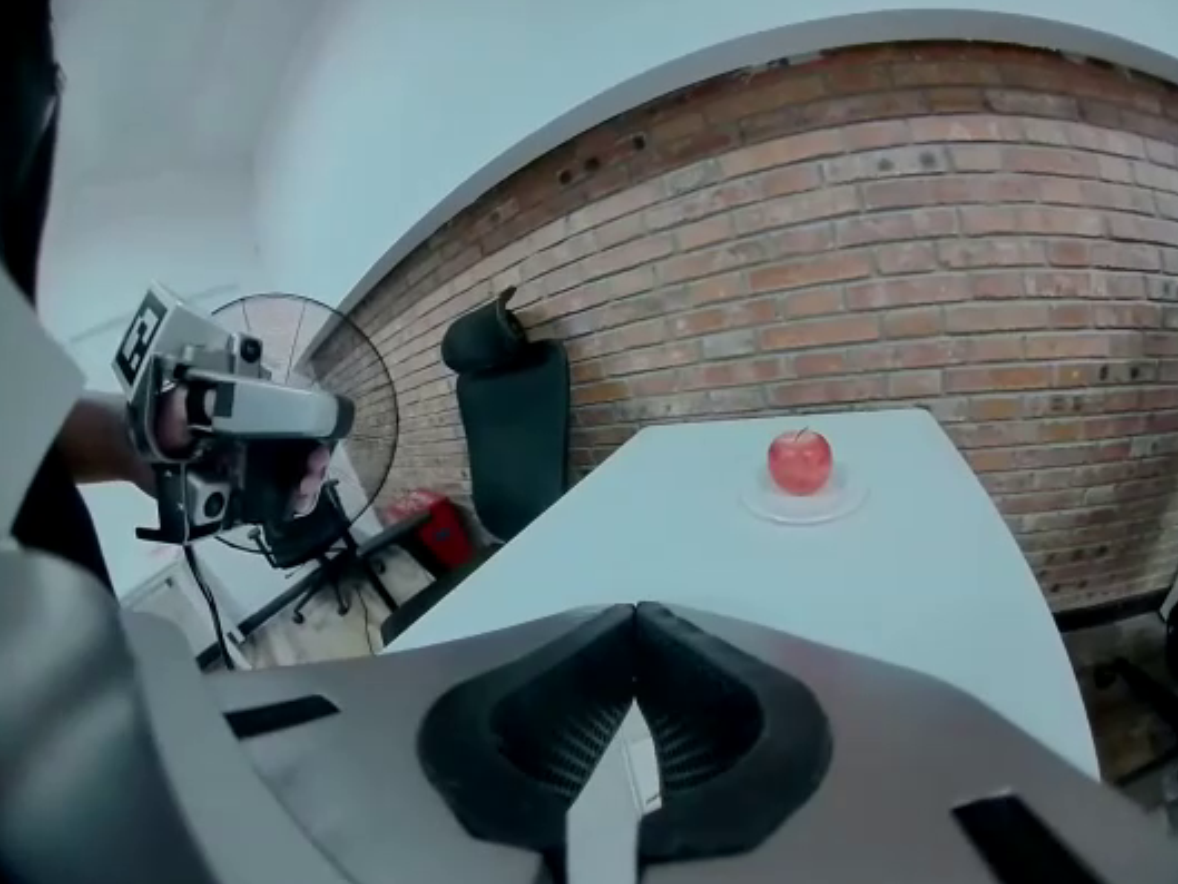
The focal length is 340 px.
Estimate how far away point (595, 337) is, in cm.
81.0
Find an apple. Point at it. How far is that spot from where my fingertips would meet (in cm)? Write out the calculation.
Where the fingertips would meet: at (614, 605), depth ≈ 10.7 cm
Apple: at (798, 457), depth ≈ 37.6 cm
Forward = object depth − fingertip depth = 37.6 − 10.7 = 26.9 cm
Right of the fingertips ≈ 20.0 cm
Down from the fingertips ≈ -4.1 cm
Total distance = √(forward² + right² + down²) = √(26.9² + 20.0² + (-4.1)²) = 33.8 cm
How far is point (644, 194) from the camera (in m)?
0.619
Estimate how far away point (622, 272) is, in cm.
71.3
